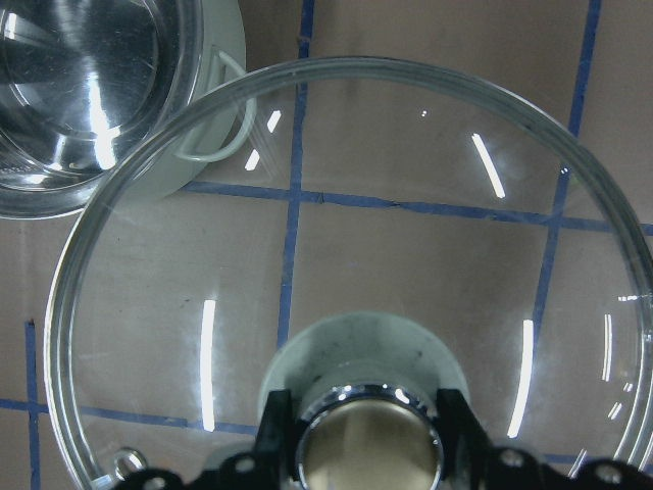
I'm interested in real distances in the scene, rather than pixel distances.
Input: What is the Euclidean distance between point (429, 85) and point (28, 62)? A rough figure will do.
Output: 35 centimetres
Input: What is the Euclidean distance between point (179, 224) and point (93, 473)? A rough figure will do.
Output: 27 centimetres
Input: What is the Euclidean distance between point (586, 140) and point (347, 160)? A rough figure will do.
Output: 21 centimetres
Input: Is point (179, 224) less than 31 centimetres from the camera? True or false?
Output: false
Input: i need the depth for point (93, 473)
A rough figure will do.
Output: 19 centimetres
